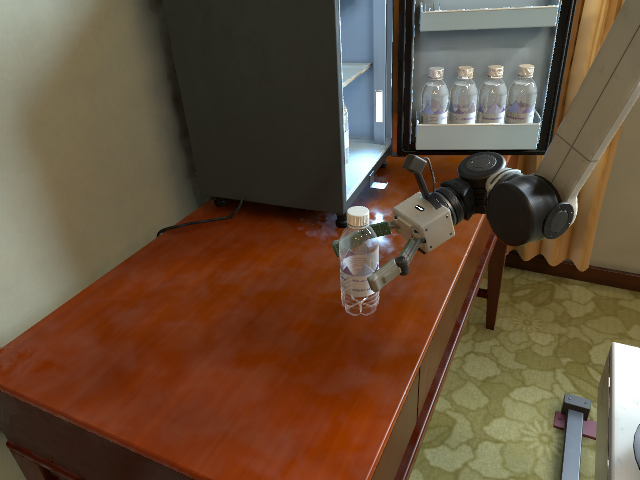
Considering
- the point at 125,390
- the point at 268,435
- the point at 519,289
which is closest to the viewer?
the point at 268,435

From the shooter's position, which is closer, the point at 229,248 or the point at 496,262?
the point at 229,248

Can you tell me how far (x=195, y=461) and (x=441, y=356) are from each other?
1.491ft

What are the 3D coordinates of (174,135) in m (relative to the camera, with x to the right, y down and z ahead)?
(-0.315, -0.226, 1.120)

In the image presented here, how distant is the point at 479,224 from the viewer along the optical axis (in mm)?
1016

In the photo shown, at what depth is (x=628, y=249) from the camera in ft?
6.42

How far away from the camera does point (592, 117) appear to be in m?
0.63

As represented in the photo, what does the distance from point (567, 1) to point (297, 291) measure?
78.9cm

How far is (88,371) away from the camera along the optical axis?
72.9 cm

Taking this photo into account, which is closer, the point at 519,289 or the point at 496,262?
the point at 496,262

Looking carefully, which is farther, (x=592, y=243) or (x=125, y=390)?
(x=592, y=243)

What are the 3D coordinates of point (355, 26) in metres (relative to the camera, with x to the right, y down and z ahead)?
(0.079, -0.474, 1.151)

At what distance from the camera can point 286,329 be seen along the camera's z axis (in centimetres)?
78.0

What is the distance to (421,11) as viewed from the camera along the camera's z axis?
1.04m

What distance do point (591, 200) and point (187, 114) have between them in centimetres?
145.0

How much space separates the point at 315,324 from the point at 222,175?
441 millimetres

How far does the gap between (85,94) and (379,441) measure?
2.442 feet

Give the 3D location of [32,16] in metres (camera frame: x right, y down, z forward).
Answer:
(-0.439, -0.342, 0.791)

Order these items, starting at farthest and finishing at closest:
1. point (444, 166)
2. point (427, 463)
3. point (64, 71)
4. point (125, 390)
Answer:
point (427, 463)
point (444, 166)
point (64, 71)
point (125, 390)

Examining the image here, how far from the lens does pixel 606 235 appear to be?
196.7cm

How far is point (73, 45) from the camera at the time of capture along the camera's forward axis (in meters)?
0.86

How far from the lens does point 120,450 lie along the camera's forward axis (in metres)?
0.64

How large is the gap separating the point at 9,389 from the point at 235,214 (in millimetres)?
538
